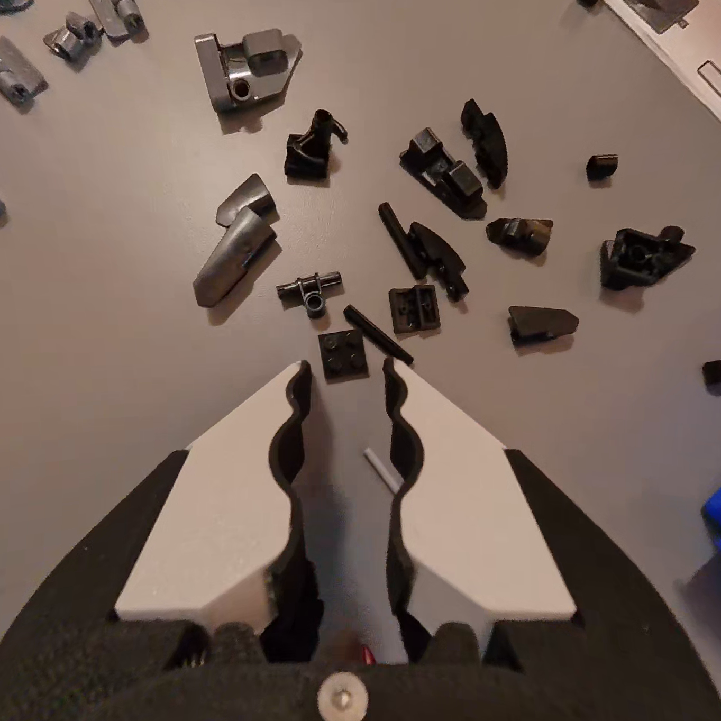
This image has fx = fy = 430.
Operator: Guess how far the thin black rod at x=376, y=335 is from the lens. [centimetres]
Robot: Roughly 16 cm
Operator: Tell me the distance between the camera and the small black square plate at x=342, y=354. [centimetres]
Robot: Roughly 16 cm
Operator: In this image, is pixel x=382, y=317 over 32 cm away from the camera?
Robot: No
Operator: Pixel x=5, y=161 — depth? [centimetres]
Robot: Roughly 17 cm
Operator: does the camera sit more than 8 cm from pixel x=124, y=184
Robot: Yes
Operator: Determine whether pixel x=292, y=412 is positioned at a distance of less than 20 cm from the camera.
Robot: Yes
